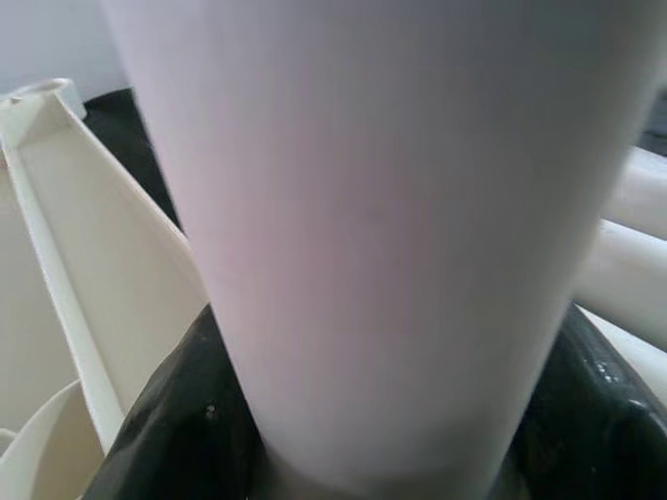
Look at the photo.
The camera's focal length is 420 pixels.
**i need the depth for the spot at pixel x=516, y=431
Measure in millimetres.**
I'd estimate 63 mm.

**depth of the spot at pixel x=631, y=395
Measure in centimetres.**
5.7 cm.

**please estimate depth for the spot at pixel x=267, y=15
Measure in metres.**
0.042 m from the camera.

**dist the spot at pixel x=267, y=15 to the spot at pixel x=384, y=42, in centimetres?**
1.2 cm or so.

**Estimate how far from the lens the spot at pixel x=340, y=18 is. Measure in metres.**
About 0.041 m from the camera.

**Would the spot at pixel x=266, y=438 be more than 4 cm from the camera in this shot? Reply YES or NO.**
YES

